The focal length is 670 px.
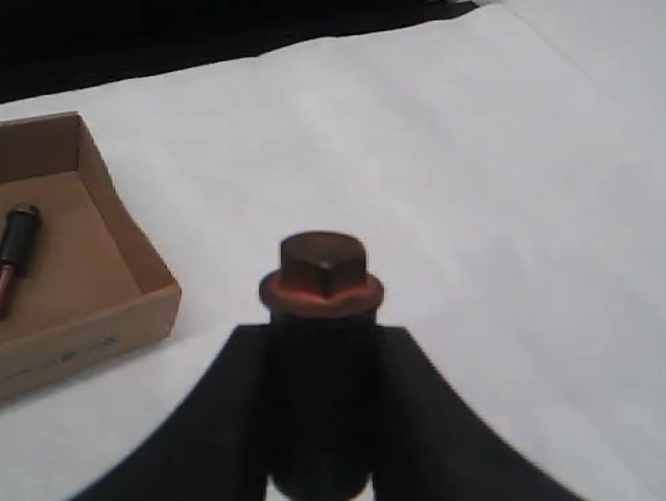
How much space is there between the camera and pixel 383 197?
0.51 m

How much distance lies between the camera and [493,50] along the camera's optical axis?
67.0 centimetres

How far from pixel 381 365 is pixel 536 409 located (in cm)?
37.0

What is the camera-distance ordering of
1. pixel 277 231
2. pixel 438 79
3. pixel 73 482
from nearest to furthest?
pixel 73 482 → pixel 277 231 → pixel 438 79

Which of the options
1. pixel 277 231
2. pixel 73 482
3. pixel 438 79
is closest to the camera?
pixel 73 482

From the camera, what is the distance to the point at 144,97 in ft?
1.68

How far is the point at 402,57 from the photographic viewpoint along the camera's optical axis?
62.0 cm

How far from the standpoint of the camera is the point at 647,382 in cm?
48.6

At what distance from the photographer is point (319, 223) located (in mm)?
477

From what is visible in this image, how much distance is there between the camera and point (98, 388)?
1.265 feet

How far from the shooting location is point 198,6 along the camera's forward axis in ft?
1.83

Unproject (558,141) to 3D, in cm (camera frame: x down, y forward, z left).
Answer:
(-10.0, 61.4, -20.6)

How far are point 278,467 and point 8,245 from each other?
1.114 feet

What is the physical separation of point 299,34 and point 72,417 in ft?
1.29

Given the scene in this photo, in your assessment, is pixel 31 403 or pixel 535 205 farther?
pixel 535 205

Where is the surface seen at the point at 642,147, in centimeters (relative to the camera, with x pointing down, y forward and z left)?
(-9.9, 64.8, -29.6)

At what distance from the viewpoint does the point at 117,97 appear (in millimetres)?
508

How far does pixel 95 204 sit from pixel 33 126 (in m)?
0.06

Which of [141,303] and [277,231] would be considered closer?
[141,303]

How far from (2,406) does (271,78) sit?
1.057 ft

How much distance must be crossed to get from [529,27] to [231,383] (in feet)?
2.33

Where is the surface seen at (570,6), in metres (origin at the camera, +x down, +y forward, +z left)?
(-0.250, 0.679, -0.243)

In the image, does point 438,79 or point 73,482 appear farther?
point 438,79
